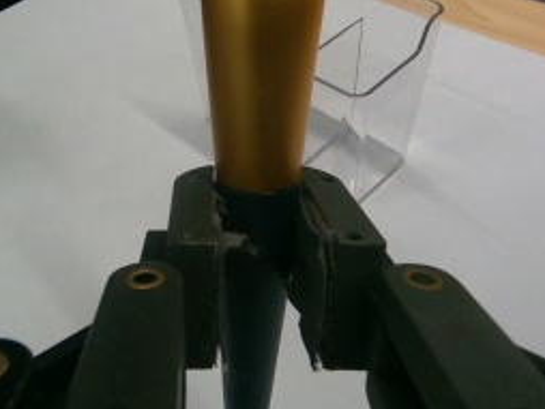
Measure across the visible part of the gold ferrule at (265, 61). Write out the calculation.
Real size ≈ 1.9 cm
Edges: (207, 61), (314, 61)
Size in the image = 314 − 207 = 107 px
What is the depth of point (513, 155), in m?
0.27
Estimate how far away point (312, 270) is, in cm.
8.5
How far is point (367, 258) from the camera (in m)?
0.08
